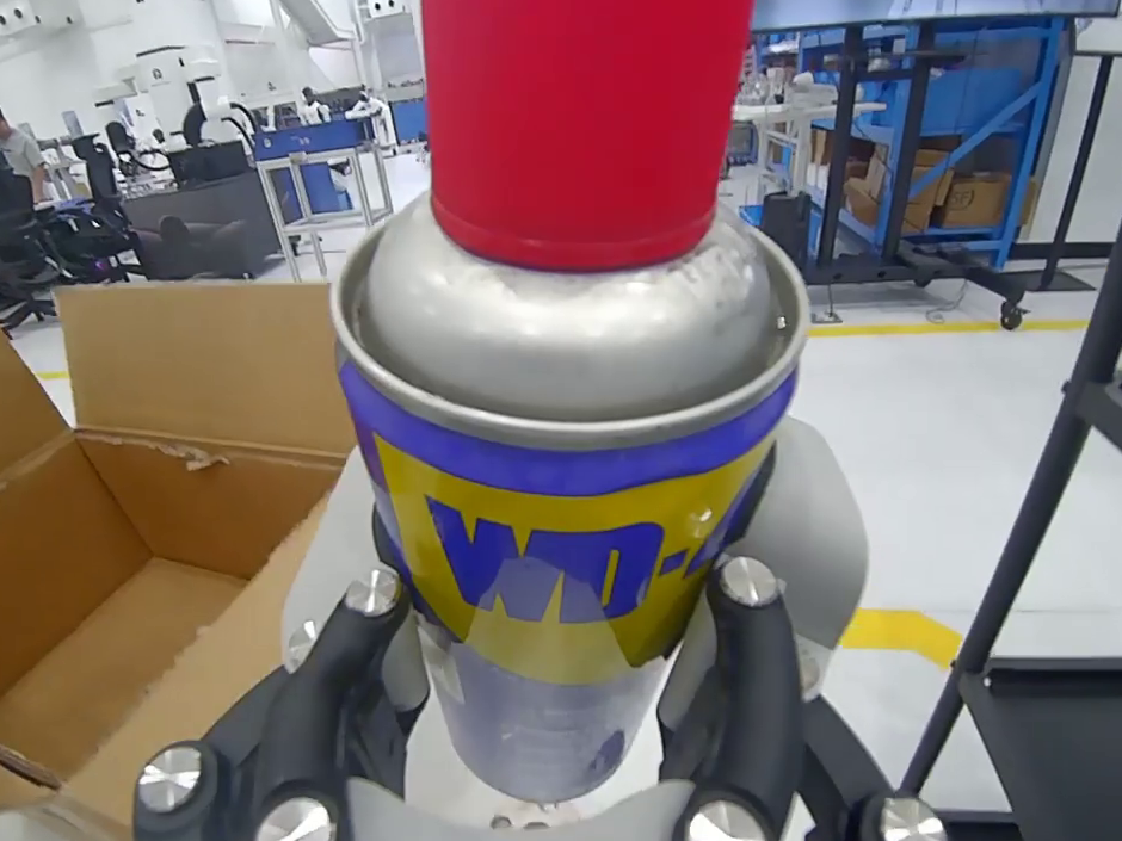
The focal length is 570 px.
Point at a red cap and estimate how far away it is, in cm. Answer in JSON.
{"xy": [579, 82], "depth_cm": 5.1}
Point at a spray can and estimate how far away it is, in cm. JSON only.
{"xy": [559, 419], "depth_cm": 6.3}
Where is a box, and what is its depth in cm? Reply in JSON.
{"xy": [29, 581], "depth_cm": 47.4}
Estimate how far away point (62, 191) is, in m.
4.045
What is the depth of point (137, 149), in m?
4.017
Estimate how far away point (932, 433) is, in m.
1.608
